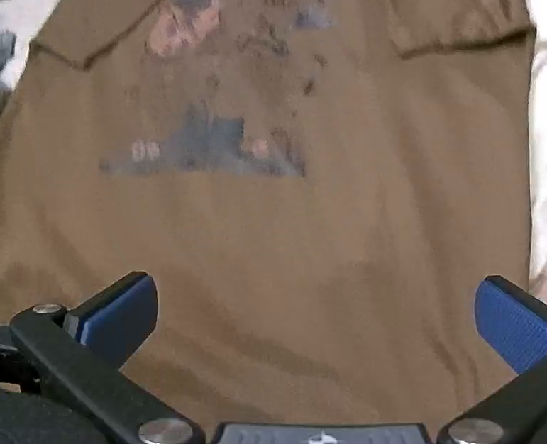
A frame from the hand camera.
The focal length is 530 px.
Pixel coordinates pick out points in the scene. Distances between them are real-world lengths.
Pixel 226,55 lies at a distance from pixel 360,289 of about 0.26 m.
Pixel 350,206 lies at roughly 0.40 m from the camera.
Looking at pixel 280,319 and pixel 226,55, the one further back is pixel 226,55.
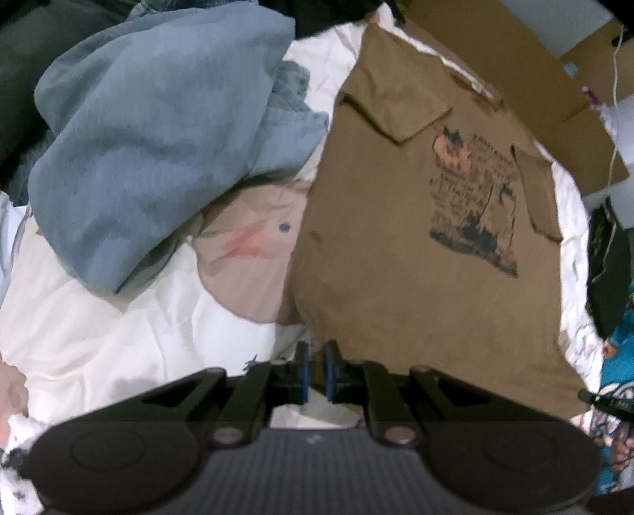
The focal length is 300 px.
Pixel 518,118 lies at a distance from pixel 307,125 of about 0.58 m.
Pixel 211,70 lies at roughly 0.18 m from the camera.
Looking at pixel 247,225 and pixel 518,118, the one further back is pixel 518,118.
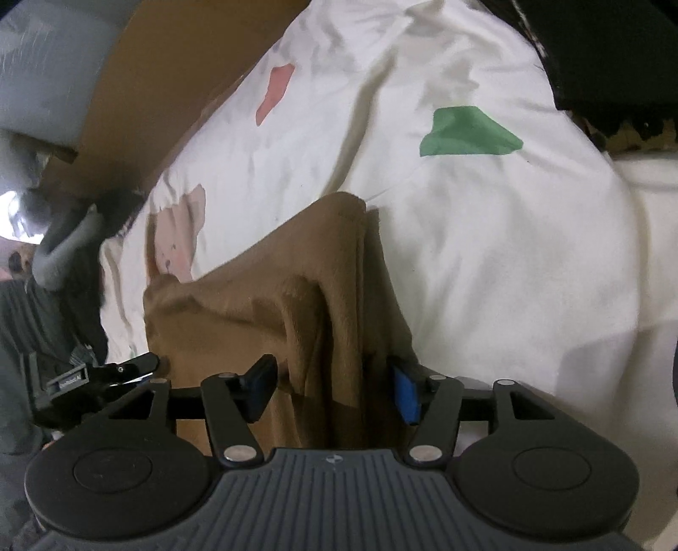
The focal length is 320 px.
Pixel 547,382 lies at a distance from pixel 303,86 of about 0.28 m.
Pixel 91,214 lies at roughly 0.62 m from the camera.
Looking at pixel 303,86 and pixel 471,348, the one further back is pixel 303,86.
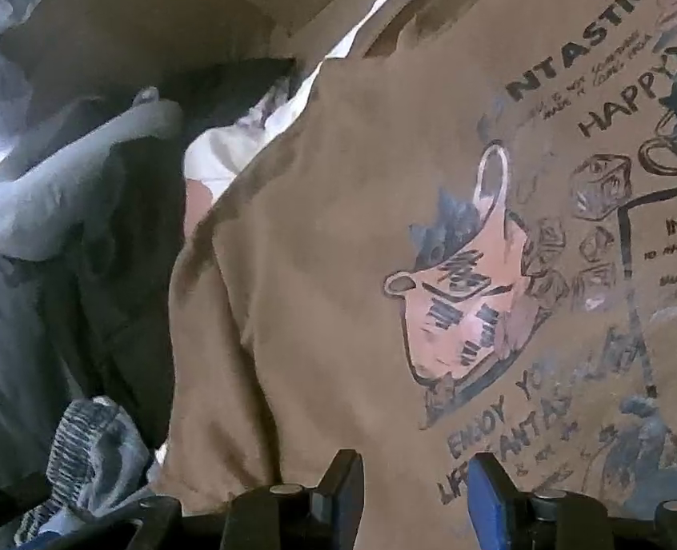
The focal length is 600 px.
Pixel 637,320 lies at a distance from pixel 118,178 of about 0.46 m.
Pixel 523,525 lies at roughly 0.09 m from the camera.
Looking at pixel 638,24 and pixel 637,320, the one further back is pixel 638,24.
